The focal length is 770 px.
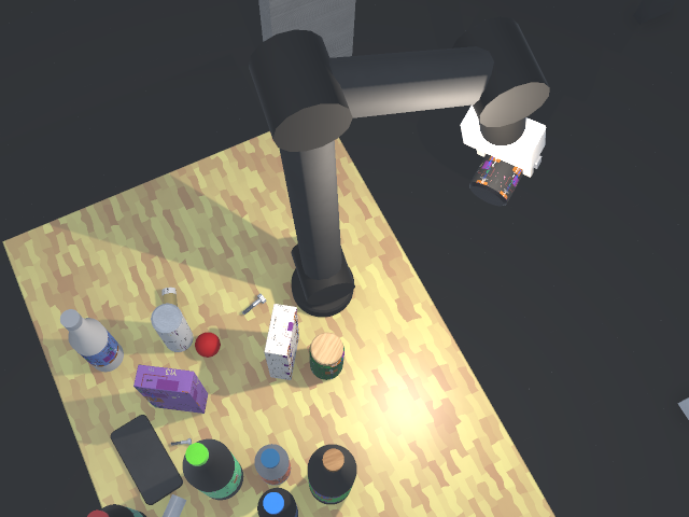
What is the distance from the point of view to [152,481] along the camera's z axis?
1.34 m

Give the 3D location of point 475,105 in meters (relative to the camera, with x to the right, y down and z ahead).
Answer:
(0.159, -0.186, 0.939)

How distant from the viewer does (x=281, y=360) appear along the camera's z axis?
1.29m

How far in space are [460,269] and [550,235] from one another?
325mm

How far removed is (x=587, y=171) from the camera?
2.59m

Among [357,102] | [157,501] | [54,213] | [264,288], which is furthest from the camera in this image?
[54,213]

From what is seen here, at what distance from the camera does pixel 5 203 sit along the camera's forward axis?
248.7 centimetres

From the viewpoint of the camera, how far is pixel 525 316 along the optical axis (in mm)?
2398

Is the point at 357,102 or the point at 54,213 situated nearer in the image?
the point at 357,102

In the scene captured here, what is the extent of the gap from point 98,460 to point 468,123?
855 mm

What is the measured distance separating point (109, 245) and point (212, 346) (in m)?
0.31

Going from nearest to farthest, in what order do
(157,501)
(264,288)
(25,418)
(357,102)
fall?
1. (357,102)
2. (157,501)
3. (264,288)
4. (25,418)

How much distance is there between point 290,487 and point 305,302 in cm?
33.1

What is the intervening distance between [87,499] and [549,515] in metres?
1.36

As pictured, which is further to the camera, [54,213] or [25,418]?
[54,213]

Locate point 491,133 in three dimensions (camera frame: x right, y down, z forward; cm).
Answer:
(20.0, -17.1, 105.4)

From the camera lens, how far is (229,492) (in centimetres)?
128.5

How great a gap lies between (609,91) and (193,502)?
2085 millimetres

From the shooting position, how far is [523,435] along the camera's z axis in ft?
7.42

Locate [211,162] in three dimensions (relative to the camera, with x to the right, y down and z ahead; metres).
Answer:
(-0.272, -0.197, 1.582)

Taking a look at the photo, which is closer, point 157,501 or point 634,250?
point 157,501

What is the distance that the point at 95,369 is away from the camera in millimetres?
1415

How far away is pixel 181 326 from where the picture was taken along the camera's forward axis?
133.0 centimetres
